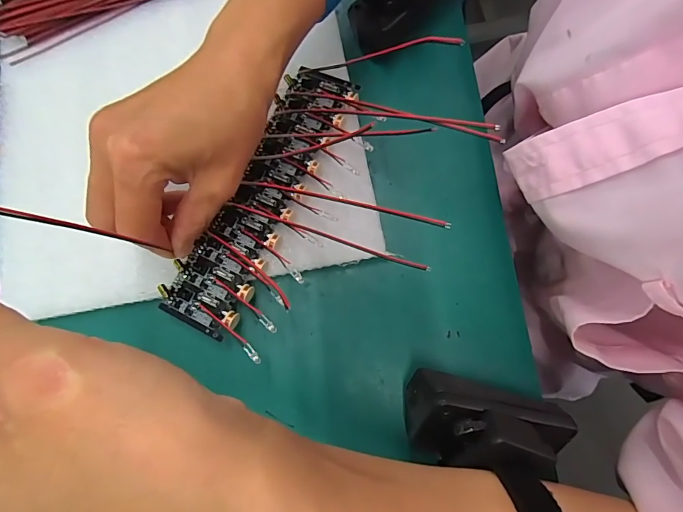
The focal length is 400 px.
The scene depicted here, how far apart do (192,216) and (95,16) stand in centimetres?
17.7

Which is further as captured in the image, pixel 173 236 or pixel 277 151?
pixel 277 151

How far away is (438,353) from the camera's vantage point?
0.707ft

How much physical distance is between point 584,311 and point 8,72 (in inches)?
14.51

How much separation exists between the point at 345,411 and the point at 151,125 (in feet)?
0.537

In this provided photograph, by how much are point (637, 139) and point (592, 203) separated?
2.9cm

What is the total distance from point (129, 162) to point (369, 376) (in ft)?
0.500

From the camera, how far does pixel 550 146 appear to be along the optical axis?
0.185 metres

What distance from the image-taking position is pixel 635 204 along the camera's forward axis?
0.159 m

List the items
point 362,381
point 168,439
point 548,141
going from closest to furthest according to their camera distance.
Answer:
1. point 168,439
2. point 548,141
3. point 362,381

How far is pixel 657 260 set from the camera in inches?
6.10

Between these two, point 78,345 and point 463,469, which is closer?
point 78,345

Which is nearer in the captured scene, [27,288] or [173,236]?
[173,236]

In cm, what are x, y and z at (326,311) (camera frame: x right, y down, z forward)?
(-0.8, 3.1, 22.5)

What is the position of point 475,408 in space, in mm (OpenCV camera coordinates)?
(55, 63, 167)

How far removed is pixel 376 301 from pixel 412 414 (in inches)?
2.54

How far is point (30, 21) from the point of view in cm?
26.1

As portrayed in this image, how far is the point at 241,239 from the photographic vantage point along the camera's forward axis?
8.77 inches

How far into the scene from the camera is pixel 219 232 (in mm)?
226

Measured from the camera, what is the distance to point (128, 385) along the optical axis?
93 mm

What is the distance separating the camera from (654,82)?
0.535 feet

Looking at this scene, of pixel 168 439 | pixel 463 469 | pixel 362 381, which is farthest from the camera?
pixel 362 381

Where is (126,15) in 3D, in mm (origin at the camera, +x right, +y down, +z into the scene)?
(-141, -158, 265)
